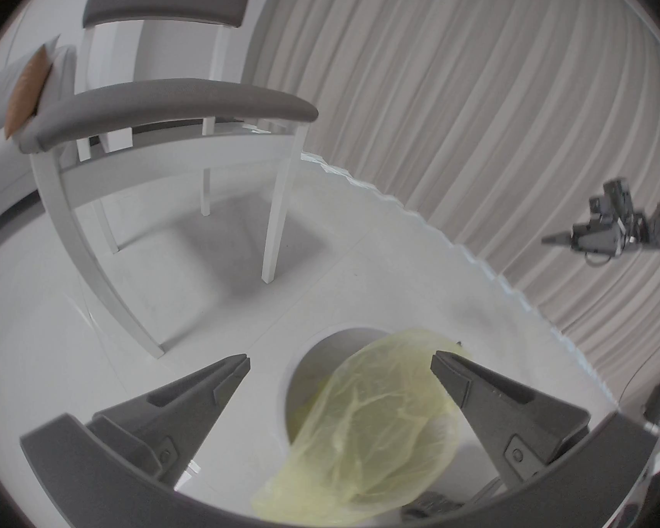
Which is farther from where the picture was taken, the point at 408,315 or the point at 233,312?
the point at 408,315

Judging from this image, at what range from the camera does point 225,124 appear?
1.490m

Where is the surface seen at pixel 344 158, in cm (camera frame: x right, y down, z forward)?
(10.0, -76.8, 134.1)

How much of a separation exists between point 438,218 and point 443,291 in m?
0.598

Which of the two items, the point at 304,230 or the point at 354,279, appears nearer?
the point at 354,279

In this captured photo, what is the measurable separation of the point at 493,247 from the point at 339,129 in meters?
1.314

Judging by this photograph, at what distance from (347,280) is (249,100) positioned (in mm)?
566

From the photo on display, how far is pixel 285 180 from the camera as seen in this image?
35.4cm

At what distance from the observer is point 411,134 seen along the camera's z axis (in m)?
1.018

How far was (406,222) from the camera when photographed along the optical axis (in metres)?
1.159

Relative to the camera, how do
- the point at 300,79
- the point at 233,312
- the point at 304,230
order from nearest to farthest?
the point at 233,312 < the point at 304,230 < the point at 300,79

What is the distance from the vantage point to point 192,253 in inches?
20.84

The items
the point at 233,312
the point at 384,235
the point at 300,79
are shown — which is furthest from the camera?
the point at 300,79

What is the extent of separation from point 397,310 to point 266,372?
17.66 inches

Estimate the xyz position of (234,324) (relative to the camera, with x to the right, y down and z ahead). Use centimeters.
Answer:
(-22.7, 14.5, 44.1)

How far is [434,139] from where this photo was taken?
979 mm

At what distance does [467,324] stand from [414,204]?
2.720 feet

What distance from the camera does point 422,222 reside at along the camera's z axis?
1262 mm

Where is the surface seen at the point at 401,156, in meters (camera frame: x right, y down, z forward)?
(0.449, -0.676, 1.112)

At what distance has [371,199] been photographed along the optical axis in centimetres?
122.6

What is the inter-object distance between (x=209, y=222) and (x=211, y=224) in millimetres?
16

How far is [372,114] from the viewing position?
1.090 metres

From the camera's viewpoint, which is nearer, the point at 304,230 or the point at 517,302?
the point at 304,230
